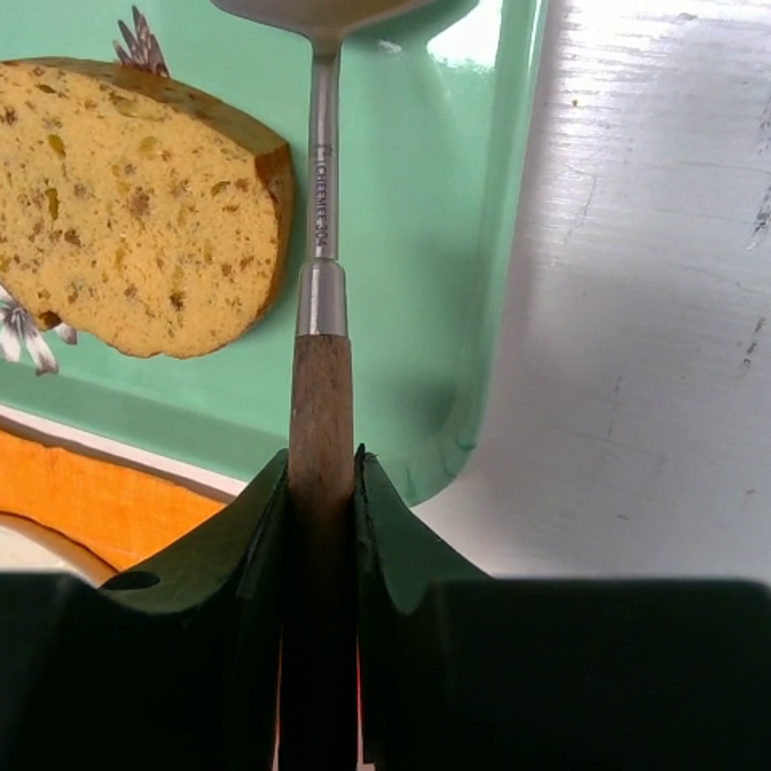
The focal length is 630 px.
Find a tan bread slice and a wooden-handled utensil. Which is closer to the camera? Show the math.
Tan bread slice: pixel (134, 196), depth ~ 17.2 cm
Wooden-handled utensil: pixel (318, 622), depth ~ 10.0 cm
Depths: 10.0 < 17.2
Closer: wooden-handled utensil
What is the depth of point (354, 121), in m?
0.165
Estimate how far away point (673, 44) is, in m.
0.132
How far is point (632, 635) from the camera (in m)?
0.032
